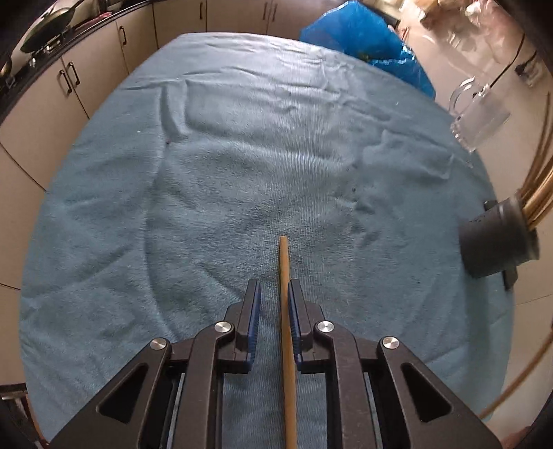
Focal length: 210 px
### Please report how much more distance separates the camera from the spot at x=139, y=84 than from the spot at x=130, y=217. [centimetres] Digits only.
5.4

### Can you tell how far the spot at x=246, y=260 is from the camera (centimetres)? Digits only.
13.8

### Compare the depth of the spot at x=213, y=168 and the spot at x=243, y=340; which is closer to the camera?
spot at x=243, y=340

